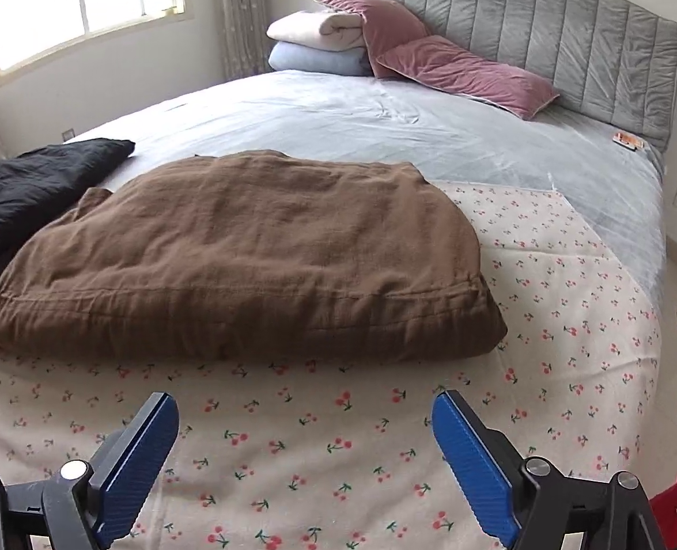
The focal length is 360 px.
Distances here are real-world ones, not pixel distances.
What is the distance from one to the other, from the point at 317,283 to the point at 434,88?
4.267 ft

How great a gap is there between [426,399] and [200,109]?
3.807ft

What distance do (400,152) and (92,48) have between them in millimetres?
2255

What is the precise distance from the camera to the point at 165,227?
15.14 inches

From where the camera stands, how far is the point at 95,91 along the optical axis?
170.3cm

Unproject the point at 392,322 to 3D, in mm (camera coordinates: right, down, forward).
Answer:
(45, 39, 294)

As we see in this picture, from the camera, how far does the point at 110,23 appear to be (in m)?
1.566

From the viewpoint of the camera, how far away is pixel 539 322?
1.167ft

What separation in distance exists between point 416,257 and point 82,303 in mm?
339

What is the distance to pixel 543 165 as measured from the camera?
28.09 inches

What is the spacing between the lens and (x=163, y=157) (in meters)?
0.721

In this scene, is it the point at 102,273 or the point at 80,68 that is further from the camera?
the point at 80,68

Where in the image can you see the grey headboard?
(536, 21)

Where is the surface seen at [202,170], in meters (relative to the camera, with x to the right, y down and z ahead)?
(-0.193, -0.154, 0.472)

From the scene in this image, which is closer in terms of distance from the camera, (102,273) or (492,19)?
(102,273)

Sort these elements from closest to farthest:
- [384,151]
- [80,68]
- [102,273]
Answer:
[102,273] < [384,151] < [80,68]

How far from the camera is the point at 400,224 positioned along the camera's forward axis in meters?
0.395

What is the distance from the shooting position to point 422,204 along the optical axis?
413 mm
